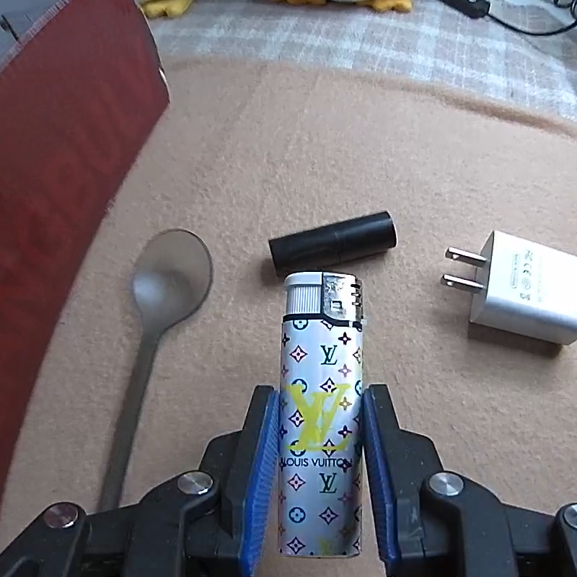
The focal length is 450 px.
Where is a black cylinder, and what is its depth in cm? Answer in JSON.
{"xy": [363, 236], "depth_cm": 18.2}
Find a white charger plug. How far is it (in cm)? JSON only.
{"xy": [531, 288], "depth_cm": 16.0}
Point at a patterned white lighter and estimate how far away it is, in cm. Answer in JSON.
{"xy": [319, 451], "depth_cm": 10.7}
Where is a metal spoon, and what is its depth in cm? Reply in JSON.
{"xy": [174, 266], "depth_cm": 18.3}
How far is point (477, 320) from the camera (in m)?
0.172
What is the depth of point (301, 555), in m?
0.100
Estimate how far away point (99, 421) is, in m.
0.164
